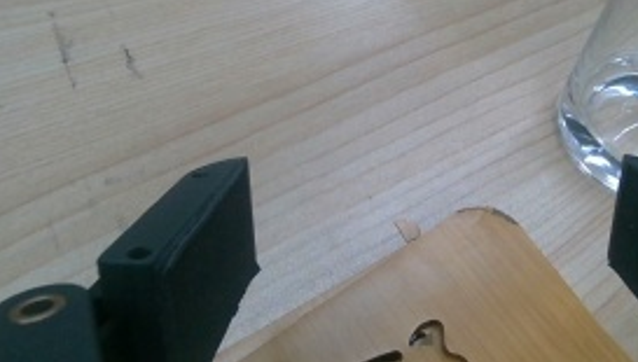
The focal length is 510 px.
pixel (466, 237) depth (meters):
0.16
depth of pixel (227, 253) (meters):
0.09
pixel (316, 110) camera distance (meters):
0.19
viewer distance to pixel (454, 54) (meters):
0.20
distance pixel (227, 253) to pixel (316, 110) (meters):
0.11
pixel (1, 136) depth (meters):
0.18
